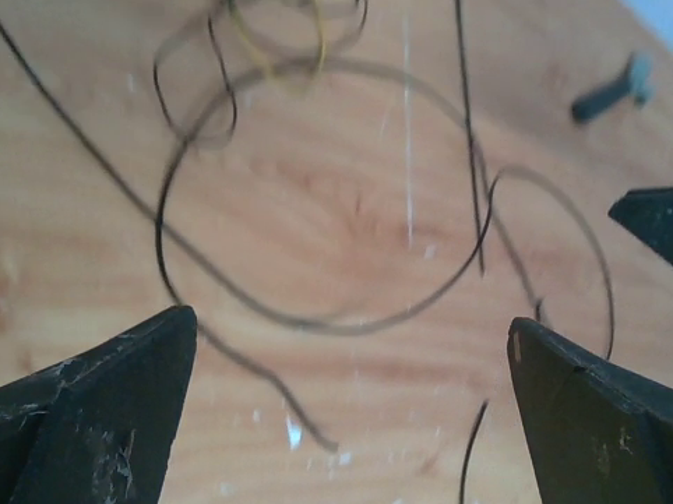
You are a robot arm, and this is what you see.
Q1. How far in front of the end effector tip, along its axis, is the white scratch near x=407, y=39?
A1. Around 29.3 cm.

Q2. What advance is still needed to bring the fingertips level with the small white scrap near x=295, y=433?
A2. Around 4.1 cm.

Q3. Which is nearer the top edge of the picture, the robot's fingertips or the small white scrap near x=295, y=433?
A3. The robot's fingertips.

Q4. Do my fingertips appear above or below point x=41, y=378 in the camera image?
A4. Above.

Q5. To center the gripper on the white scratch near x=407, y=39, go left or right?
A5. Right.

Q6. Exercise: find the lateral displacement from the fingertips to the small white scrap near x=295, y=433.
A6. Left: 3.3 cm.

